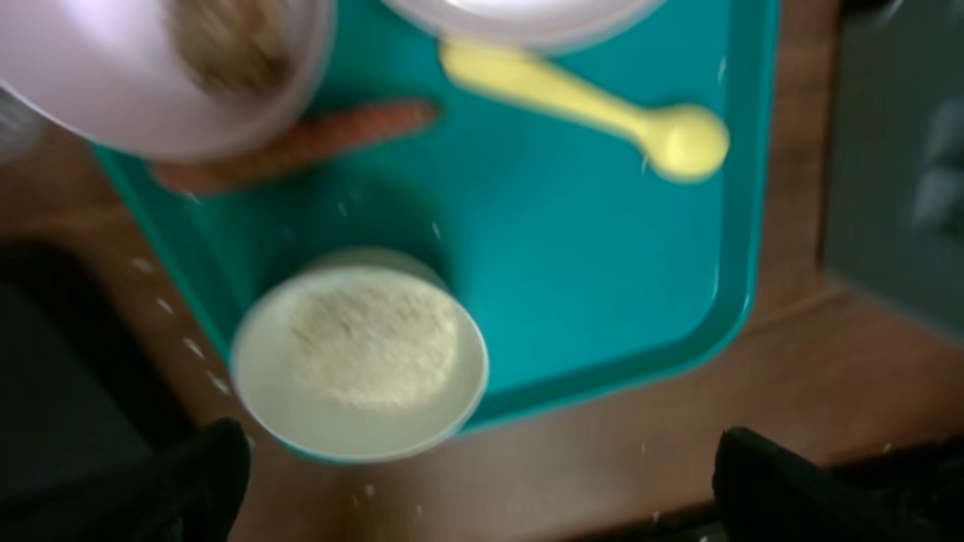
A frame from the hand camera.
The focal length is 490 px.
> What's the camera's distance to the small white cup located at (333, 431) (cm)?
around 27.3 cm
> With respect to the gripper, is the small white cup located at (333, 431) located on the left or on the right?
left
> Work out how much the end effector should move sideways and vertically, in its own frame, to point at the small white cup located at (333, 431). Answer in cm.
8.3 cm to the left and 12.8 cm down
